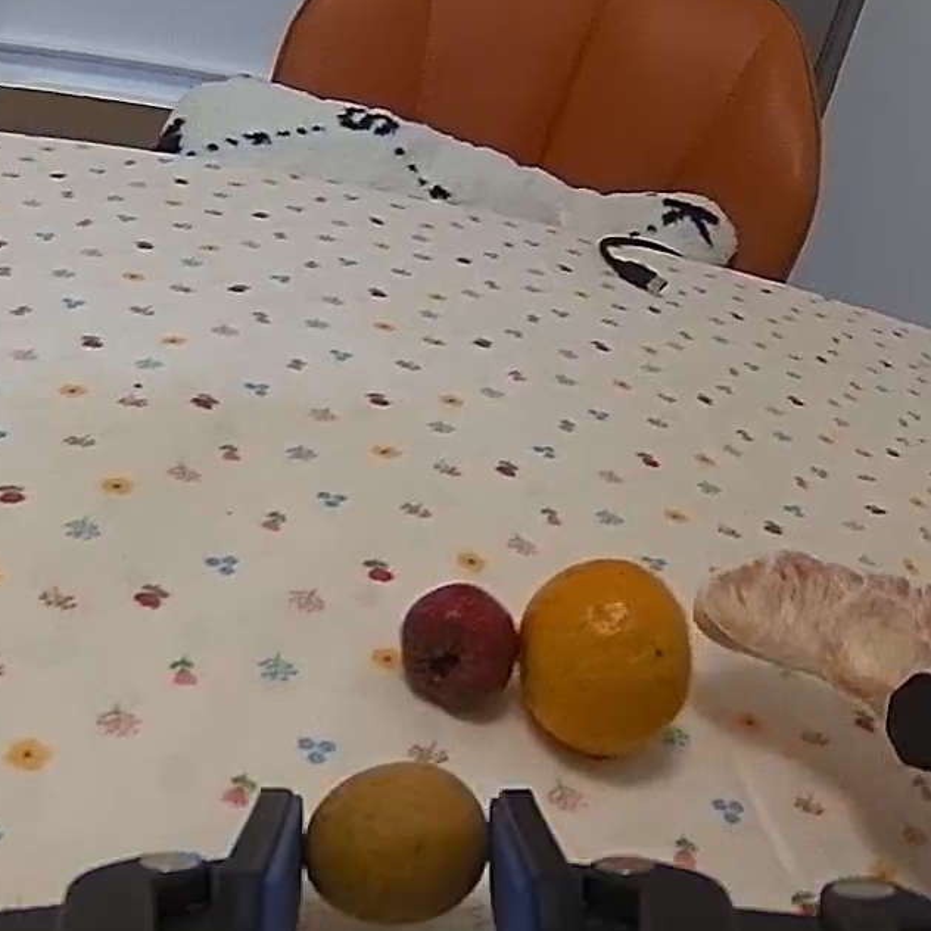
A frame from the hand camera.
If the arm must approach the small yellow-brown round fruit at pixel (394,833) from the side without crossing over the peeled pomelo segment in the image, should it come from the left or right? Answer: Left.
Would denying that the peeled pomelo segment is to the right of the small yellow-brown round fruit at pixel (394,833) be a mistake? Answer: Yes.
Suppose we store range-from-camera for the small yellow-brown round fruit at pixel (394,833) and the peeled pomelo segment. Which gets the maximum of the two ranges, the peeled pomelo segment or the small yellow-brown round fruit at pixel (394,833)? Answer: The peeled pomelo segment.
If the photo were a map with north at the top, would the peeled pomelo segment be north of the small yellow-brown round fruit at pixel (394,833)? Answer: Yes.
Printing this photo line by line beginning at the top, would the peeled pomelo segment start printing earlier than the small yellow-brown round fruit at pixel (394,833)? Answer: Yes.
